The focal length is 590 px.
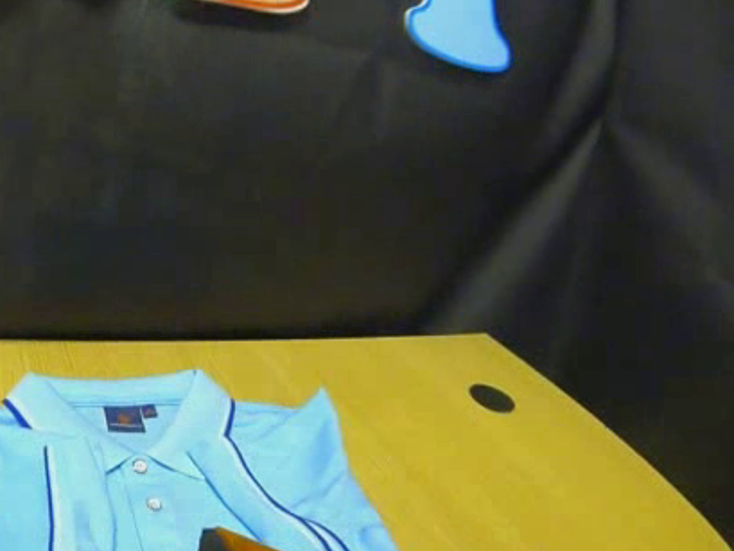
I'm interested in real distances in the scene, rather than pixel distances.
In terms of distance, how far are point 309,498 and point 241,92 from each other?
12.91 inches

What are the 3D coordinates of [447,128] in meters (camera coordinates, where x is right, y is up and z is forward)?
(0.095, 0.163, 0.575)

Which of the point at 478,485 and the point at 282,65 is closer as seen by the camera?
the point at 478,485

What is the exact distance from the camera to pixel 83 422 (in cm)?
29.7

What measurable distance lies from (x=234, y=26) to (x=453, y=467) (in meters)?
0.397

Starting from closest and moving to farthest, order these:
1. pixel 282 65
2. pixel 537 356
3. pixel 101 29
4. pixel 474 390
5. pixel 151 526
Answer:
pixel 151 526
pixel 101 29
pixel 282 65
pixel 474 390
pixel 537 356

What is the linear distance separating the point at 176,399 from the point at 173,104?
241mm

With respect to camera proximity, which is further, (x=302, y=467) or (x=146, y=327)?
(x=146, y=327)

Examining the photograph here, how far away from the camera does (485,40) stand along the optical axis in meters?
0.573

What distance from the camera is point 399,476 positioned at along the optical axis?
0.376m

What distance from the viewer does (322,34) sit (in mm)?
448

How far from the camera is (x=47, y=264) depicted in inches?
14.90

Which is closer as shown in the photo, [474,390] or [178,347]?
[178,347]

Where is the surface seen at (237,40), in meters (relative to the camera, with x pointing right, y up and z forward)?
(-0.080, 0.202, 0.402)

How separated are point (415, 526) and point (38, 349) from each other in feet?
1.018

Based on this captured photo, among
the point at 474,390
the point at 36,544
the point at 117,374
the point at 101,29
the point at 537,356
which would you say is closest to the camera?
the point at 36,544

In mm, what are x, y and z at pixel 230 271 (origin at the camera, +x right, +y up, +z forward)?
(-118, 3, 484)

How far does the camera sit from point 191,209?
1.426ft

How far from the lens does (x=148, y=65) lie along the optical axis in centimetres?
36.6

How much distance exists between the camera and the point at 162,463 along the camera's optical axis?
11.64 inches

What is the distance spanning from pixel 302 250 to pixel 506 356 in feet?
0.943

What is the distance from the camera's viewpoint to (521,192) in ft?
2.274

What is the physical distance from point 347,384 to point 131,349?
0.182 meters
